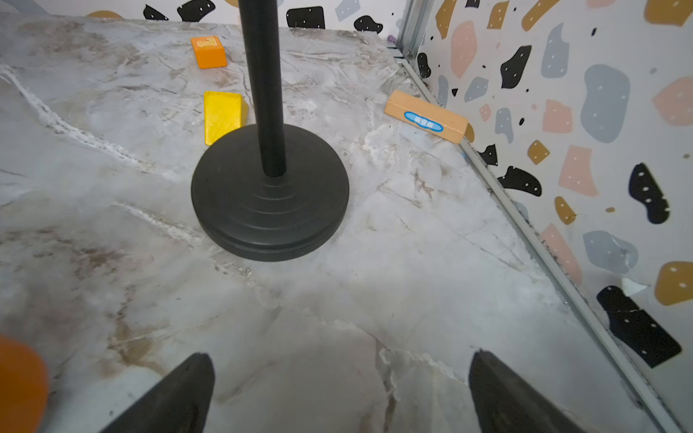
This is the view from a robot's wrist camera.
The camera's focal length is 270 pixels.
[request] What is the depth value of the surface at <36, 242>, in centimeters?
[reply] About 16.3 centimeters
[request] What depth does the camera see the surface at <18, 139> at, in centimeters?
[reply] About 20.2 centimeters
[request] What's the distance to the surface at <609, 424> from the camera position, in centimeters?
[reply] About 15.9 centimeters
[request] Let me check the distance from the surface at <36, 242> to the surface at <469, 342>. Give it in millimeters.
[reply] About 269 millimeters
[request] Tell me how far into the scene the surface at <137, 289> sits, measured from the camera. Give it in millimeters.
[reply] About 158 millimeters
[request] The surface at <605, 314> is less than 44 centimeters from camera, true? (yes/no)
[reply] Yes
